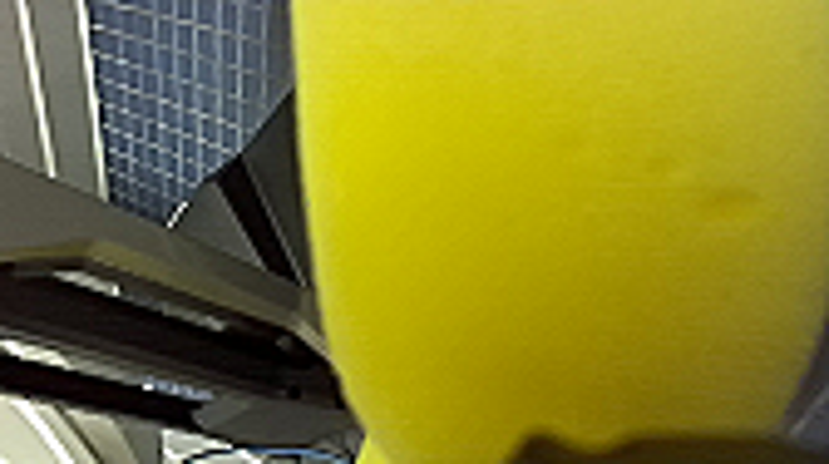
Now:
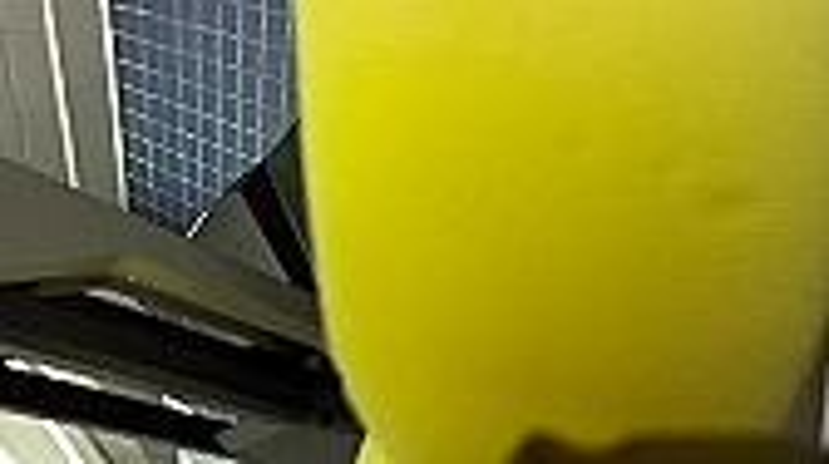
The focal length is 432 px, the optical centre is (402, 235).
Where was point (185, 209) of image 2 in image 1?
[166, 203]
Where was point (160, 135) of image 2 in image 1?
[141, 130]
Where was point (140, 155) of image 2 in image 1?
[121, 150]
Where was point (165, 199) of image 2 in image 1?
[147, 194]
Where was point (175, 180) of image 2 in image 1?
[157, 175]
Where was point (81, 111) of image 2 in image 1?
[58, 105]
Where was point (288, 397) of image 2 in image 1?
[254, 366]
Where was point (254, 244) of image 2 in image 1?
[229, 230]
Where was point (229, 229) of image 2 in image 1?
[205, 216]
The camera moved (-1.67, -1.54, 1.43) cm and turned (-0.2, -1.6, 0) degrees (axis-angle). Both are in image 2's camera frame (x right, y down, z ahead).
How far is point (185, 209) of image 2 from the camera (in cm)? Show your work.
Match in image 1: (166, 203)
Lens distortion: small
Without the rotation = (166, 203) rotated by (0.2, 1.6, 0) degrees = (181, 202)
Shift in y = 202 - 209 = -7 px, too small to triangulate
Estimated depth ~ 98.2 cm
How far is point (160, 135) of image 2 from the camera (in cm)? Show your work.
Match in image 1: (141, 130)
Lens distortion: small
Without the rotation = (141, 130) rotated by (0.2, 1.6, 0) degrees = (157, 130)
Shift in y = 130 - 135 = -5 px, too small to triangulate
Estimated depth ~ 94.2 cm
